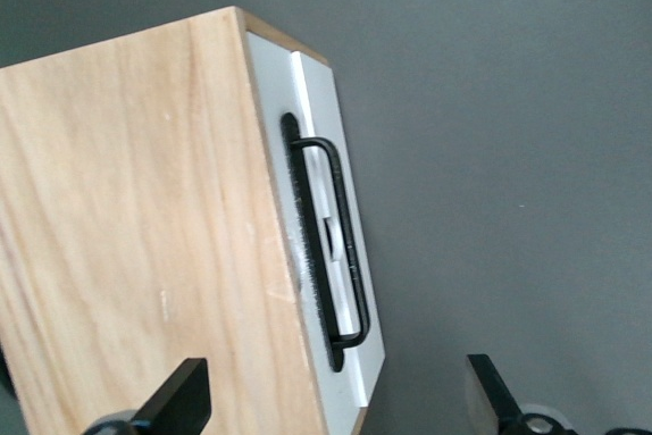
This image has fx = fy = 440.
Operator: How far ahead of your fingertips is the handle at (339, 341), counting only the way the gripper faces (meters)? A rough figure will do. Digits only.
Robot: 0.19
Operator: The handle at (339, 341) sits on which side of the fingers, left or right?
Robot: left
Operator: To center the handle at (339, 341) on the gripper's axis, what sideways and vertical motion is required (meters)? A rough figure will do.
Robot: left 0.01 and down 0.05
